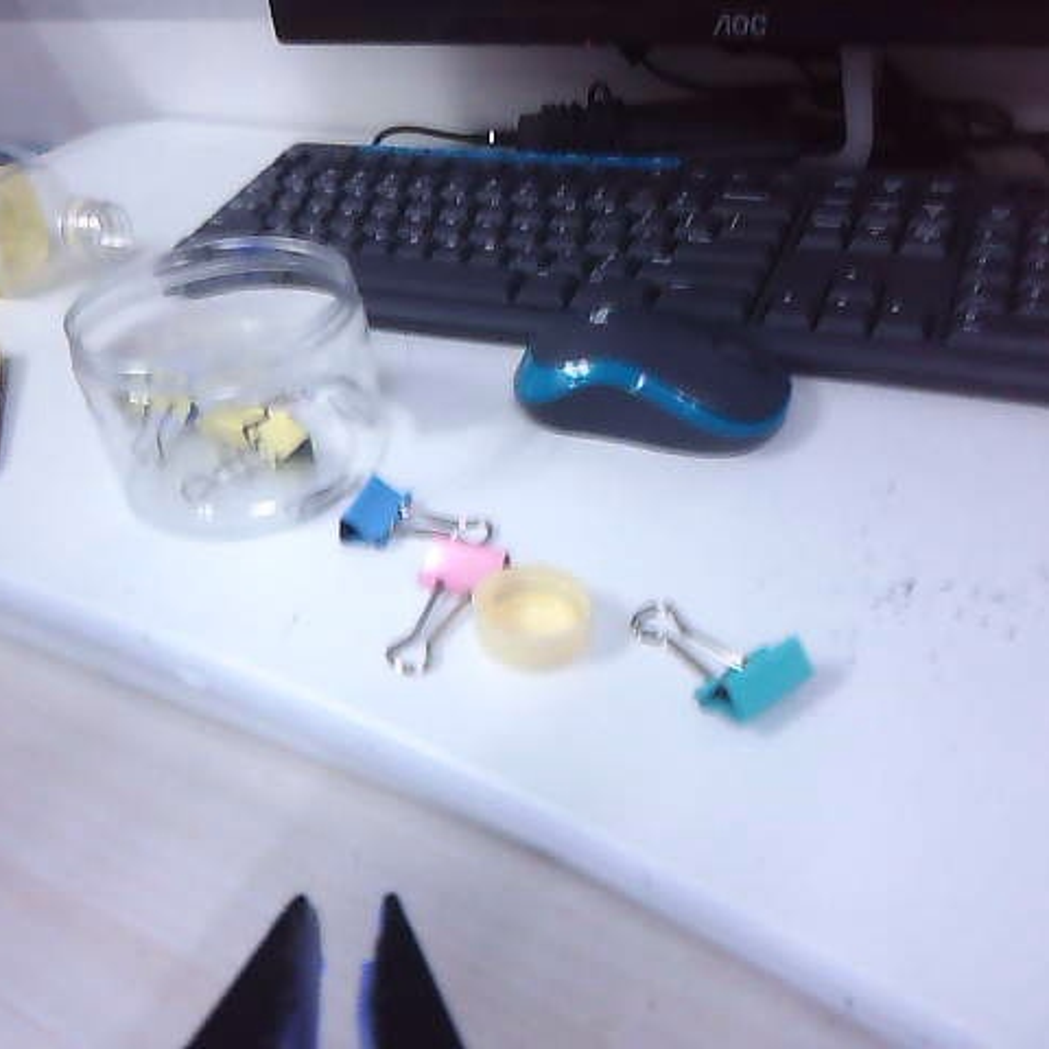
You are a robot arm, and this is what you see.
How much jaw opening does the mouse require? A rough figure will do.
2 inches
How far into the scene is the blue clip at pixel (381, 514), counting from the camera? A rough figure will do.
13 inches
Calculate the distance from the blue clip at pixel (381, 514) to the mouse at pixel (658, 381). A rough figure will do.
4 inches
